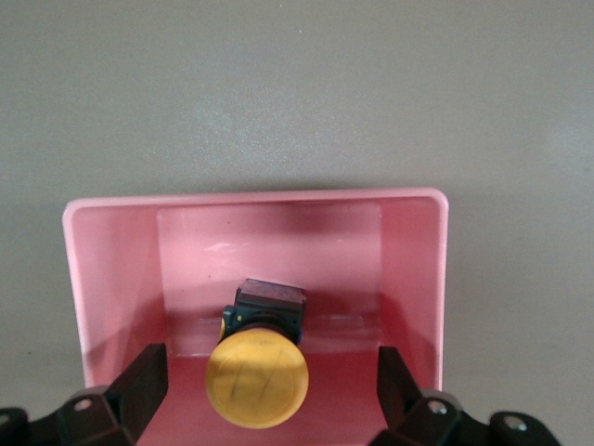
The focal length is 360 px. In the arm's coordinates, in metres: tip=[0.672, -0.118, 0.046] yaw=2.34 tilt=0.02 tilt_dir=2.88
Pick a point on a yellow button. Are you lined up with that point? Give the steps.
Yellow button: at (257, 379)
Spot straight below the gripper: (275, 355)
Offset right in the picture ≈ -0.005 m
Offset up in the picture ≈ 0.008 m (as if seen from straight overhead; perspective puts the point's pixel below the landing spot)
Picture right, in the arm's axes = (cos(yaw), sin(yaw)) = (cos(2.34), sin(2.34)) = (-0.696, 0.718)
Picture up, in the arm's axes = (-sin(yaw), cos(yaw)) = (-0.718, -0.696)
Move = offset right × picture right + offset up × picture up = -0.005 × (-0.696, 0.718) + 0.008 × (-0.718, -0.696) = (-0.002, -0.009) m
New position = tip + move = (0.672, -0.118) + (-0.002, -0.009) = (0.670, -0.127) m
Length of the move = √((-0.002)² + (-0.009)²) = 0.009 m
Lined up (within 0.02 m)? 0.009 < 0.02, so yes
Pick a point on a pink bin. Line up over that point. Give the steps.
Pink bin: at (408, 260)
Spot straight below the gripper: (275, 355)
Offset right in the picture ≈ 0.064 m
Offset up in the picture ≈ 0.041 m
Picture right, in the arm's axes = (cos(yaw), sin(yaw)) = (cos(2.34), sin(2.34)) = (-0.696, 0.718)
Picture up, in the arm's axes = (-sin(yaw), cos(yaw)) = (-0.718, -0.696)
Move = offset right × picture right + offset up × picture up = 0.064 × (-0.696, 0.718) + 0.041 × (-0.718, -0.696) = (-0.074, 0.017) m
New position = tip + move = (0.672, -0.118) + (-0.074, 0.017) = (0.598, -0.101) m
Length of the move = √((-0.074)² + 0.017²) = 0.076 m
Lined up before the move (within 0.02 m)? 0.076 ≥ 0.02, so no
